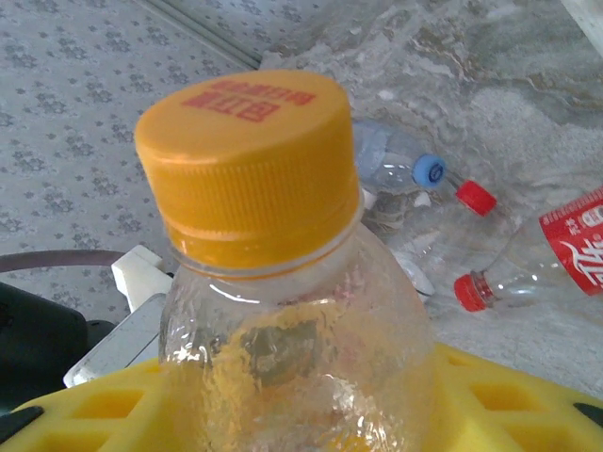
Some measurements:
How far does the spot at x=317, y=104 lie from the point of view of this shot in centimeters? -> 6.2 centimeters
From this vantage point, how far off is the spot at x=526, y=135 in centimeters? -> 33.4 centimeters
At what distance from the camera does the spot at x=236, y=269 appear in centimeters? -> 6.2 centimeters
